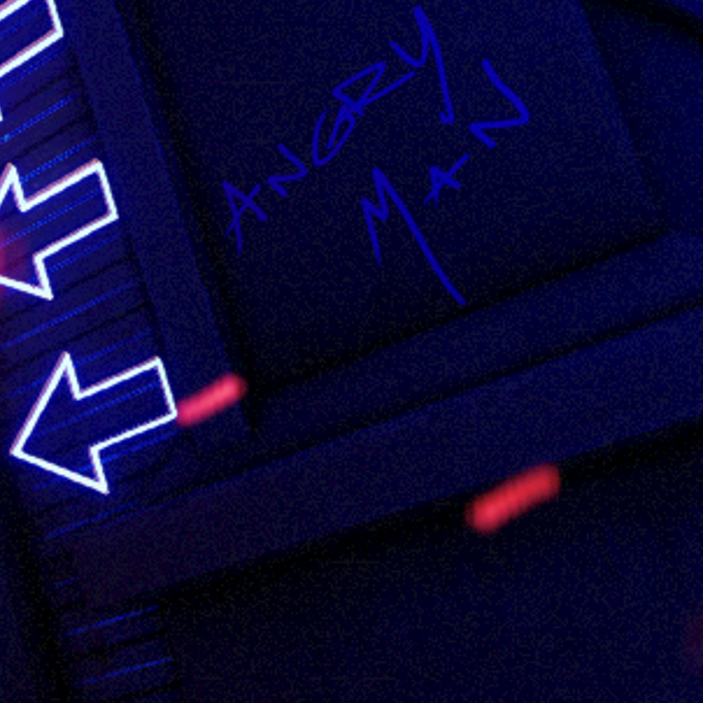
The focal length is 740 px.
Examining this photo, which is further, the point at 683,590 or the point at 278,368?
the point at 278,368

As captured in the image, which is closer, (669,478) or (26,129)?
(669,478)

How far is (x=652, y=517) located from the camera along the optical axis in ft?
11.7

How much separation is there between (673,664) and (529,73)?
129 inches

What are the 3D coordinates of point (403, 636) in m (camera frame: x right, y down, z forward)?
(0.28, 1.57, 3.92)

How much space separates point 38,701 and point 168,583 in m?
1.73

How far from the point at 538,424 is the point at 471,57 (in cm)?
230

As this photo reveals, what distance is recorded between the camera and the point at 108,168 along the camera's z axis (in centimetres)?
531

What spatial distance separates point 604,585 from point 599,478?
535 millimetres

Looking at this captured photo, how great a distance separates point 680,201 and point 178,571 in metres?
5.04

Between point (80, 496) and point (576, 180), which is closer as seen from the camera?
point (576, 180)

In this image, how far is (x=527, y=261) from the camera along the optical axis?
14.3ft

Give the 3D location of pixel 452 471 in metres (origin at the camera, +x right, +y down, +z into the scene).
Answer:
(0.50, 0.61, 3.65)

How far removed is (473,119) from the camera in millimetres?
4540

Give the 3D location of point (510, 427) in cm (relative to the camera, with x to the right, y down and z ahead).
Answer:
(76, 38, 358)

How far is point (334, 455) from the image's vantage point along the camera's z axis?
3.86 metres

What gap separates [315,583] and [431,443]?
44.6 inches

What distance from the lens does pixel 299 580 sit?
4.15 metres

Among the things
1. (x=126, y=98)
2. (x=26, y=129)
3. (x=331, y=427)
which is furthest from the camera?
(x=26, y=129)

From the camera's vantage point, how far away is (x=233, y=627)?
14.0ft

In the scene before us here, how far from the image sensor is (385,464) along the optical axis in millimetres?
3763

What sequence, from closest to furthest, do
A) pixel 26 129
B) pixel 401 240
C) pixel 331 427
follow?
pixel 331 427
pixel 401 240
pixel 26 129

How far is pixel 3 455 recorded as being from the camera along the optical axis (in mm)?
5404
